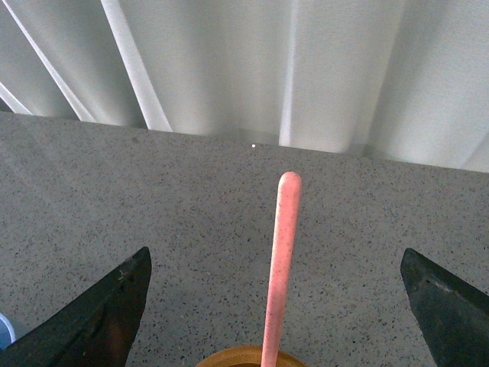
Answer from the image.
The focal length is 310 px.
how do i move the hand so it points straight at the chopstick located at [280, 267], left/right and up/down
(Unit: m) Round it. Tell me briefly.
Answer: Move 0.01 m right and 0.01 m down.
